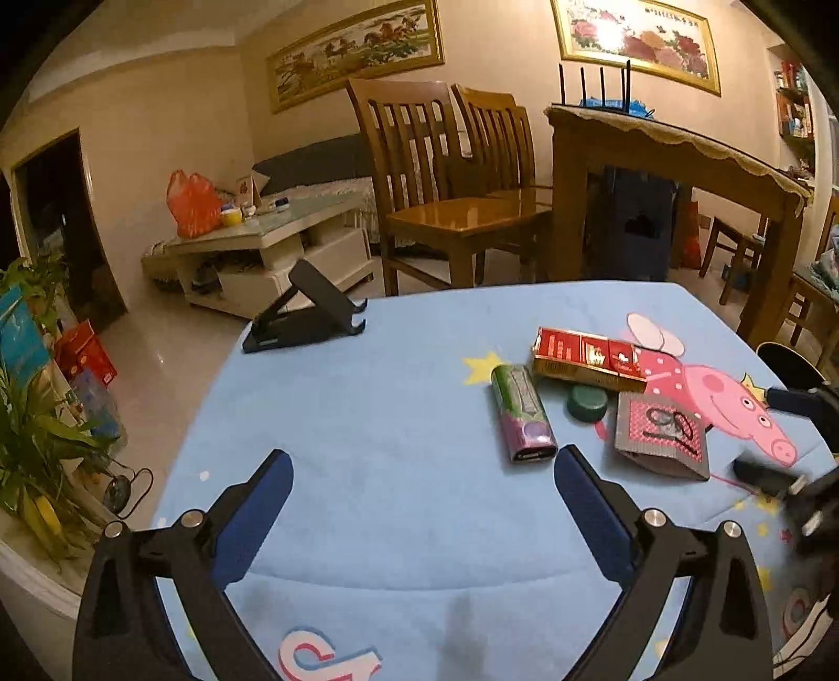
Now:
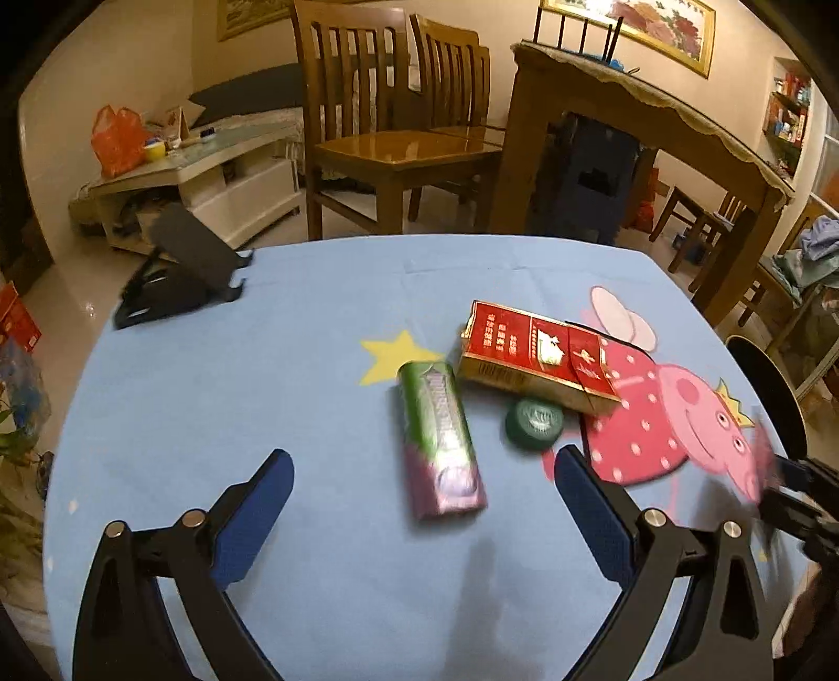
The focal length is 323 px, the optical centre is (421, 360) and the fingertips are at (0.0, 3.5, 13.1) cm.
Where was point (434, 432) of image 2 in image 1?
[519, 402]
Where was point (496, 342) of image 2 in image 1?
[557, 353]
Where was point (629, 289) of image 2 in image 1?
[661, 313]
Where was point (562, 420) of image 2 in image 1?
[606, 399]
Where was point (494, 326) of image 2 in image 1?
[555, 343]
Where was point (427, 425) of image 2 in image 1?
[514, 398]
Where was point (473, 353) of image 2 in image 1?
[541, 355]
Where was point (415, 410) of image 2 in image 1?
[506, 391]
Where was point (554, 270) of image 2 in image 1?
[599, 304]
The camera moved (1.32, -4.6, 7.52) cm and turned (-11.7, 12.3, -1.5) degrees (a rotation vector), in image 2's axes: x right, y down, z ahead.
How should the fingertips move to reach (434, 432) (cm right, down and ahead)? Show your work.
Same point in image 1: (519, 402)
Lens distortion: small
Corrected for the turn = (519, 402) rotated by (11.7, -12.3, 1.5) degrees = (446, 337)
Parallax in y = 337 - 432 = -95 px
Pixels from centre = 337 - 360 = -23 px
Depth = (focal length * move down - pixels from centre * move ahead) / parallax = (323 * (-4.6) - (-23) * 7.52) / (-95) = (-1485.8 - (-172.96)) / (-95) = -1312.84 / (-95) = 13.8 cm
Right of the camera = (x - centre x) * depth / focal length = (434 - 421) * 13.8 / 323 = 0.6 cm
Down from the camera = (y - centre y) * depth / focal length = (432 - 360) * 13.8 / 323 = 3.1 cm
From the fingertips = (right, down, depth) - fingertips = (0.6, 3.1, 13.8) - (0.0, 3.5, 13.1) = (0.6, -0.4, 0.7) cm
Between the fingers? maybe
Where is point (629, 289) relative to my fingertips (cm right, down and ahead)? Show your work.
Same point in image 1: (661, 313)
Lens distortion: too large to triangulate
Depth by eye ~ 26.4 cm
Right of the camera ~ 20.4 cm
Down from the camera ~ -6.9 cm
From the fingertips = (right, down, depth) - fingertips = (20.4, -6.9, 26.4) - (0.0, 3.5, 13.1) = (20.4, -10.4, 13.3) cm
Between the fingers? no
